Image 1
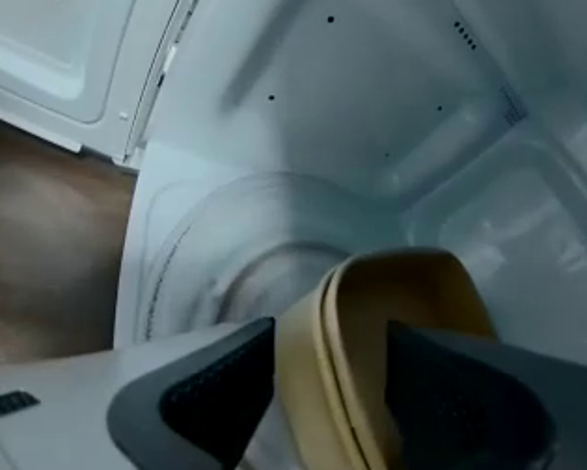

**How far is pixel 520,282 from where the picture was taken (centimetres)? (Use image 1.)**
19.5

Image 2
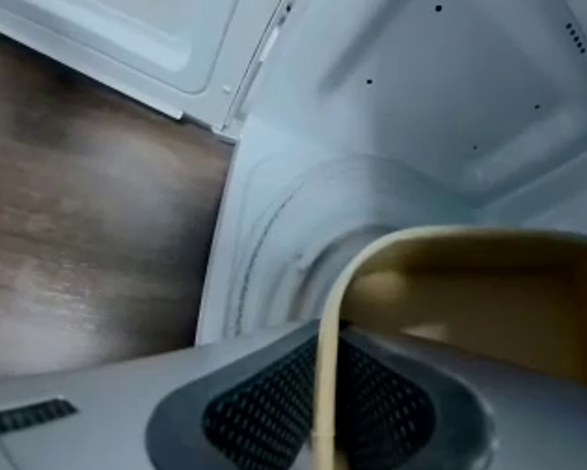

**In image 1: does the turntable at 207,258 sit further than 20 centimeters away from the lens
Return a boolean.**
false

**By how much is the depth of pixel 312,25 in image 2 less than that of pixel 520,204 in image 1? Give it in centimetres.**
8.4

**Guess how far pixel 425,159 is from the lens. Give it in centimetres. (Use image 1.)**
25.2

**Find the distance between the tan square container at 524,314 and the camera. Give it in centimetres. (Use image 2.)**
12.4

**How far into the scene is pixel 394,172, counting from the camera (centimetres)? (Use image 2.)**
22.2

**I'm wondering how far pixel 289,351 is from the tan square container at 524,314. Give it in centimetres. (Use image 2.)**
12.8

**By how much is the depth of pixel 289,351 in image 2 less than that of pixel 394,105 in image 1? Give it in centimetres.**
10.1

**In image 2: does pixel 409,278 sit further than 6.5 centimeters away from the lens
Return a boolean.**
true

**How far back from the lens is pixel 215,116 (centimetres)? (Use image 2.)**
19.4

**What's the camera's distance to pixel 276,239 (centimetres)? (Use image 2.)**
16.2

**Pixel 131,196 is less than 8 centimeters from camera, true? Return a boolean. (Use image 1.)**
false

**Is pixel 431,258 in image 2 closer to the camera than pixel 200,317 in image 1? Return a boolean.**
true

